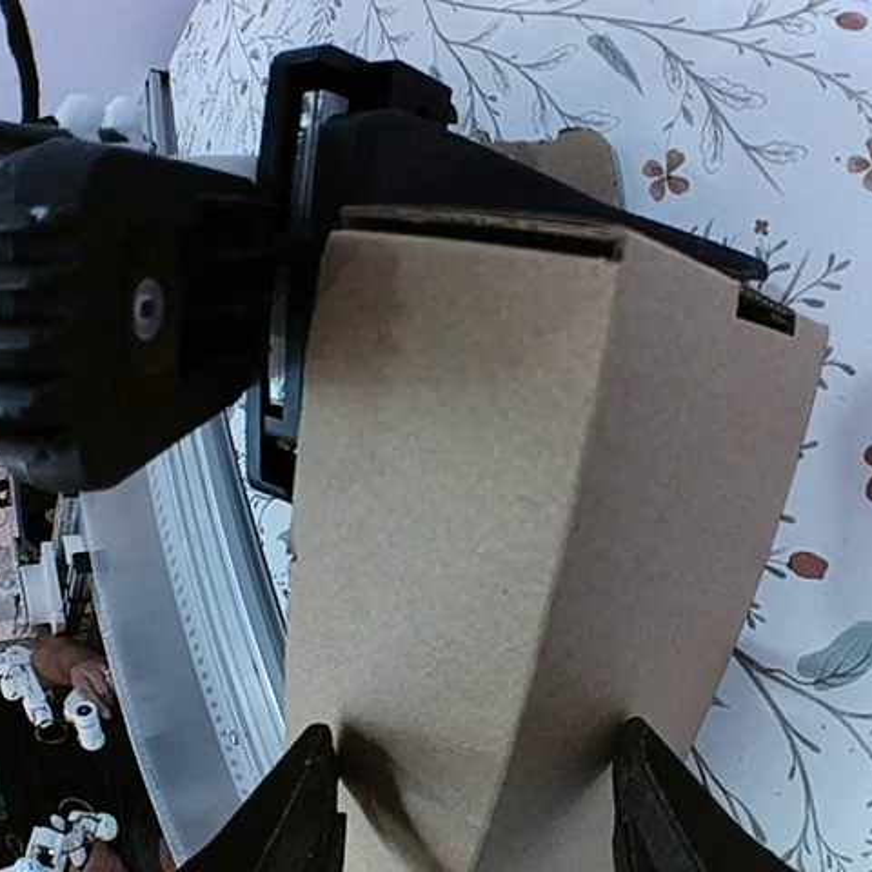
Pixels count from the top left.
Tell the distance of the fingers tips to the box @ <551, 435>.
2.3 in
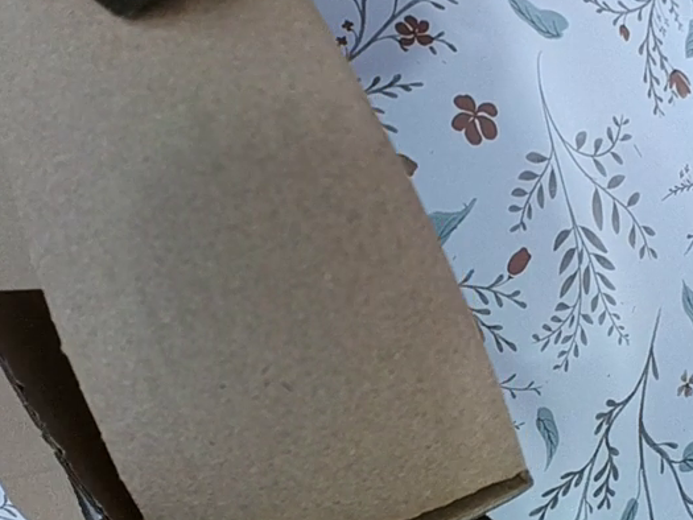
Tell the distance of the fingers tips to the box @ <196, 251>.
2.6 in
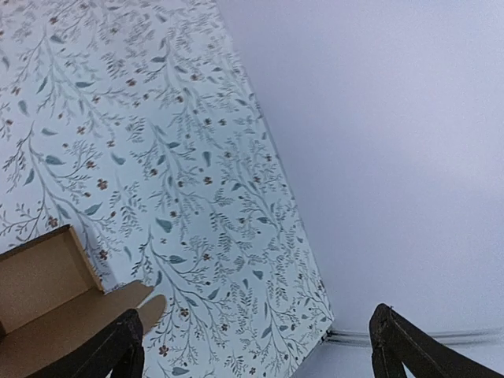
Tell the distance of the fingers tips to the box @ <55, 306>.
13.3 in
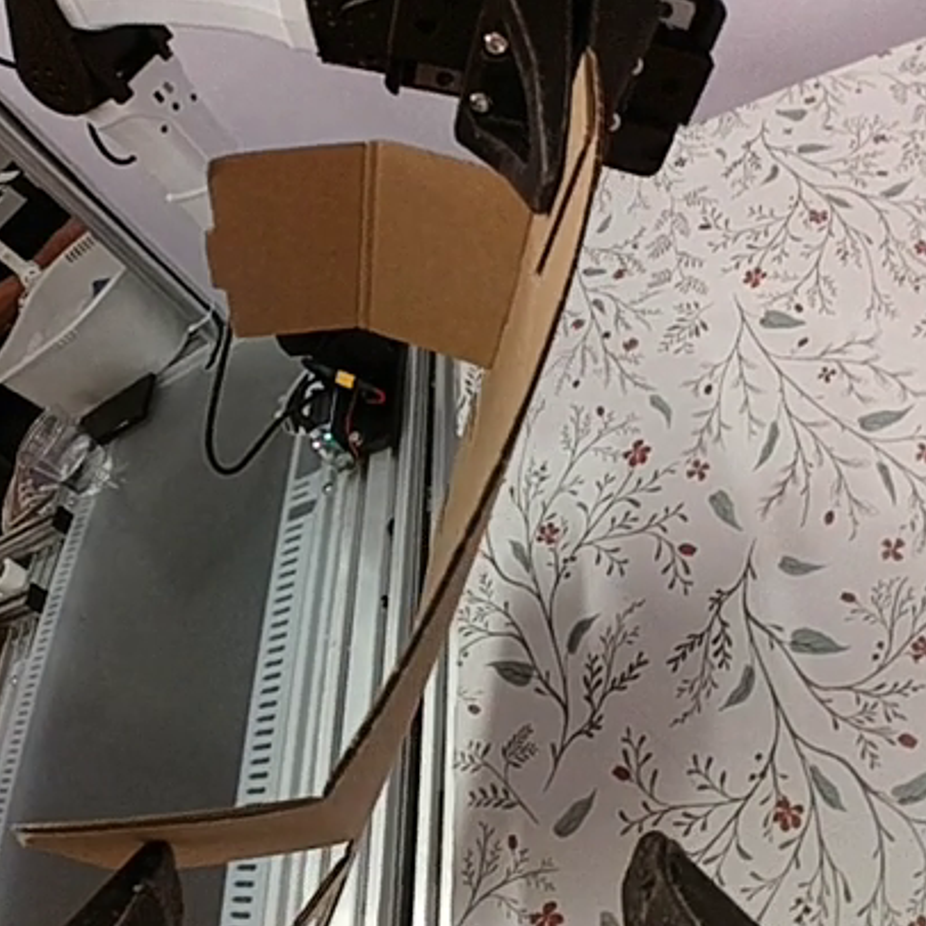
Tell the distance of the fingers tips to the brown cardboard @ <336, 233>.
7.6 in
